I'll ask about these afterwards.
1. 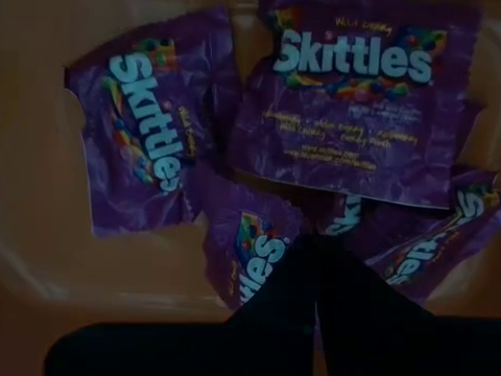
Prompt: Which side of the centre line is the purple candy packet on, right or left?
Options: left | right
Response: left

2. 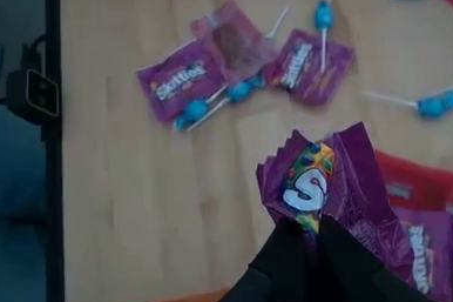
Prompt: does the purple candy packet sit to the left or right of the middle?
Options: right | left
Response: right

